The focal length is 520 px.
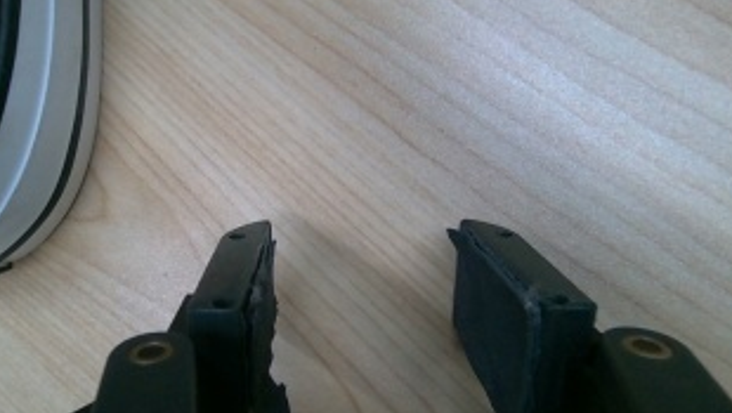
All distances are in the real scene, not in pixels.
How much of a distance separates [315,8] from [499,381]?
86 millimetres

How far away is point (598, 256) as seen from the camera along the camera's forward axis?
0.367 ft

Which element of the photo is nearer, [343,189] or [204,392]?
[204,392]

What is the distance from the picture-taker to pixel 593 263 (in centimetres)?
11.2

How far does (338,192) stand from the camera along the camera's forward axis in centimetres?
11.3

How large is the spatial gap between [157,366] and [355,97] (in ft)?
0.241

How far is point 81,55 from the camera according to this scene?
0.335 feet

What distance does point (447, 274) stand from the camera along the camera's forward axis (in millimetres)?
112

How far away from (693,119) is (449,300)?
63 mm

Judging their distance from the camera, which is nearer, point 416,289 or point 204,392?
point 204,392

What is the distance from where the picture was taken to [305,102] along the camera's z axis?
0.374ft

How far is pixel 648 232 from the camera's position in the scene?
112 millimetres

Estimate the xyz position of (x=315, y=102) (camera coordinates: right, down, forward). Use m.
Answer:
(-0.011, -0.023, 0.114)

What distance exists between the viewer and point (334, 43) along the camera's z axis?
0.115 m

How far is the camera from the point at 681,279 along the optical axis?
112mm

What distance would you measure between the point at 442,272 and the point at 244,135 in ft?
0.174

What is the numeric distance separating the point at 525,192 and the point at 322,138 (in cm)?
4.5

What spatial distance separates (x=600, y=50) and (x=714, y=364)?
0.228 feet

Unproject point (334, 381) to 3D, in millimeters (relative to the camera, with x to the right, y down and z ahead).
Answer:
(-7, 38, 110)

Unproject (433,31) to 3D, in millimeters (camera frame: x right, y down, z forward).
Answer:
(14, -38, 115)
